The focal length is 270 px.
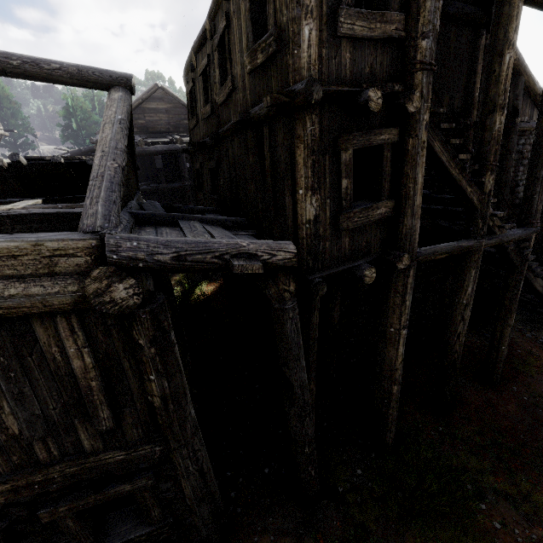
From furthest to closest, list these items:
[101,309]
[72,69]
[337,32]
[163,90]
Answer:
1. [163,90]
2. [72,69]
3. [337,32]
4. [101,309]

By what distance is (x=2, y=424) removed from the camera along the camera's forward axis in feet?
10.5

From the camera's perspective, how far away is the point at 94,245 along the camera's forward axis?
3023 millimetres

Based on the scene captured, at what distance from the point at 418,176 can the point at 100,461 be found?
266 inches

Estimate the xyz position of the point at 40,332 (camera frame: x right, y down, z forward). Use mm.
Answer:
(-2625, 697, 3109)

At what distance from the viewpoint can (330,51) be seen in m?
3.99

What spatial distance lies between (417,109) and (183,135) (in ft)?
61.3

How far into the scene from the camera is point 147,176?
1893cm

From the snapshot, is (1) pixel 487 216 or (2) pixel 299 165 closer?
(2) pixel 299 165

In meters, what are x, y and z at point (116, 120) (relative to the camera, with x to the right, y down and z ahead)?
(-2.95, -2.87, 5.19)

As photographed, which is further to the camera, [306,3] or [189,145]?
[189,145]

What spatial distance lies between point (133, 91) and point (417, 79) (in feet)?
19.5

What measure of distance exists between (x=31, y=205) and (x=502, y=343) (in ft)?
43.7

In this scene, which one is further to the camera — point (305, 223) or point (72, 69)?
point (72, 69)

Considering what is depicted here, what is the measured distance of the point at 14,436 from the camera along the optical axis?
130 inches

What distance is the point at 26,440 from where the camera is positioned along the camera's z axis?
10.8 feet

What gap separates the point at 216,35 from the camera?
21.7ft

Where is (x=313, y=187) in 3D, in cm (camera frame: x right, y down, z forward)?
(67, -133, 432)

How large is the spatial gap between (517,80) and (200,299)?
1379 cm

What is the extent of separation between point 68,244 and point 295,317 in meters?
3.09

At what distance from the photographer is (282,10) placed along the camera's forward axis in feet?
12.9

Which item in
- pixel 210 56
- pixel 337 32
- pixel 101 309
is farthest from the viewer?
pixel 210 56

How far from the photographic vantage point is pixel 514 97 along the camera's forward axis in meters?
8.87
